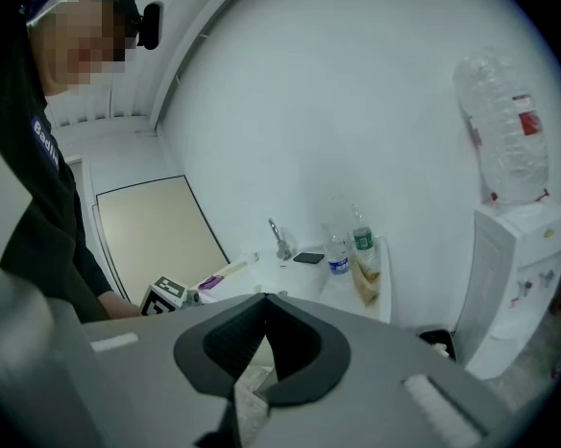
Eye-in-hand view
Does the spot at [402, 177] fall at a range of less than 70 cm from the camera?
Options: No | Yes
Yes
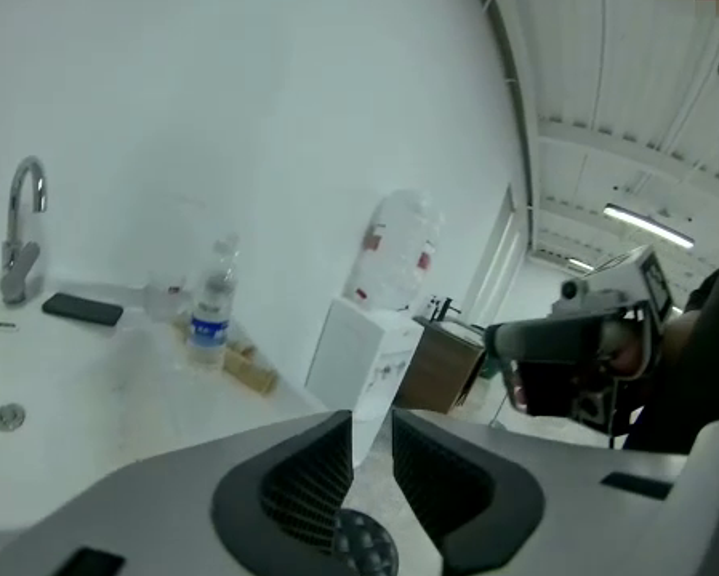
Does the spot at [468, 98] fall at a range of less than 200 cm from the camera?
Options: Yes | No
Yes
